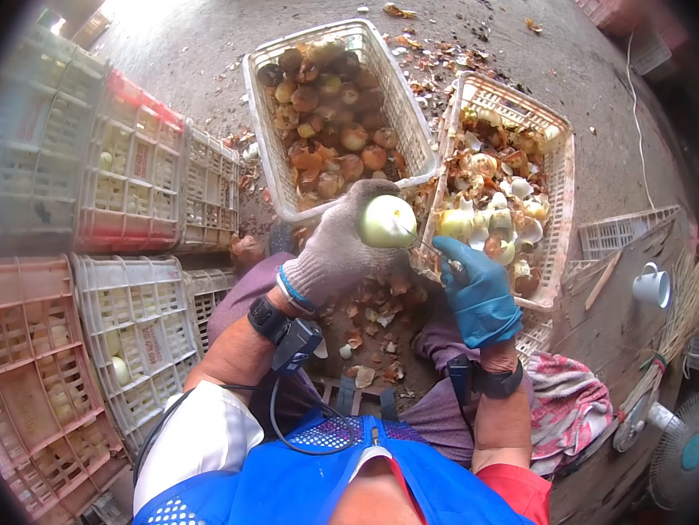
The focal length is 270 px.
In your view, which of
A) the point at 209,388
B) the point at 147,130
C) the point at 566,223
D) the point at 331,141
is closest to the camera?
the point at 209,388

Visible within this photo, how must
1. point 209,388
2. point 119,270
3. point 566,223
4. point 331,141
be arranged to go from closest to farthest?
point 209,388 → point 119,270 → point 566,223 → point 331,141

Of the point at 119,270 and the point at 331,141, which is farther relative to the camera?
the point at 331,141

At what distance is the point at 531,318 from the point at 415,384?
0.401 metres

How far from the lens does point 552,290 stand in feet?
1.615

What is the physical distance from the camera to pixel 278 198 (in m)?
0.516

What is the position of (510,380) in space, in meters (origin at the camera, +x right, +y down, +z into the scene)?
(0.190, 0.137, 0.254)

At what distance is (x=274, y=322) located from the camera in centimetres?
28.8

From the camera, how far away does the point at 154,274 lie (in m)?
0.415

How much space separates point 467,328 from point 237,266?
2.088 ft

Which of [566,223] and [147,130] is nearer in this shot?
[147,130]

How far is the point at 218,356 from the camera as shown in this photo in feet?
0.928

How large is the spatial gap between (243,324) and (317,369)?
1.812 feet

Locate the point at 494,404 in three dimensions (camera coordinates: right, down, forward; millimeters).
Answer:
(181, 176, 265)

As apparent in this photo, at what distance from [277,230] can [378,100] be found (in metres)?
0.465

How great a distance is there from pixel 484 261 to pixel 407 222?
0.097 metres

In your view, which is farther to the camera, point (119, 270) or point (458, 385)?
point (119, 270)

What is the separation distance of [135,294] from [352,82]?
0.753 m

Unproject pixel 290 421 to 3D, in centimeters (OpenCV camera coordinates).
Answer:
(-9.6, 25.2, 36.6)

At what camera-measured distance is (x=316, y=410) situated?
0.379m

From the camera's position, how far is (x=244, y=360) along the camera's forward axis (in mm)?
283

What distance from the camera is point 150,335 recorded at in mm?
383

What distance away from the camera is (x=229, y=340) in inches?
11.34
